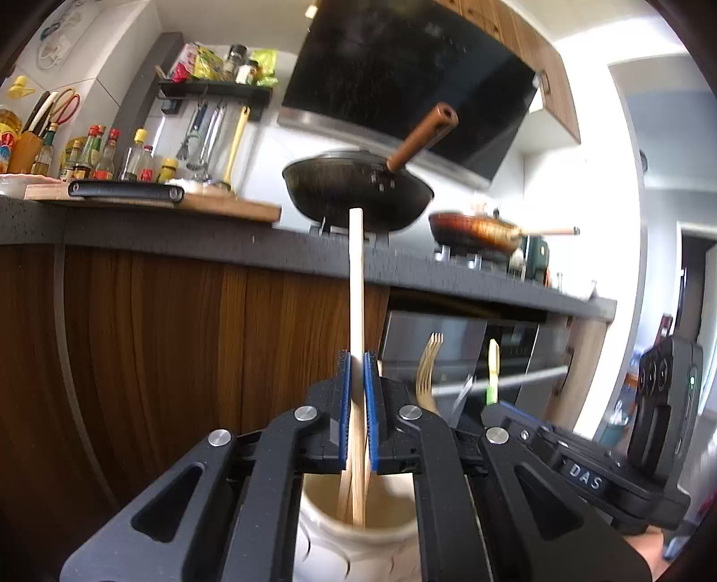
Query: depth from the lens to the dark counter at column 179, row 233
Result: 24.3 centimetres
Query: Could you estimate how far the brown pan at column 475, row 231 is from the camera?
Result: 69.0 centimetres
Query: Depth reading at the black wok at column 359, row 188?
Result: 49.0 centimetres
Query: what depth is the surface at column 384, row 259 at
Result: 32.7 centimetres
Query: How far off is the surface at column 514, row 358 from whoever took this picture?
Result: 50.0 centimetres
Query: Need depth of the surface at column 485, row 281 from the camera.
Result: 39.3 centimetres
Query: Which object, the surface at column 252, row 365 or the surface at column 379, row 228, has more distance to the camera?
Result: the surface at column 379, row 228
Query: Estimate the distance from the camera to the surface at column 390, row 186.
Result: 48.8 centimetres
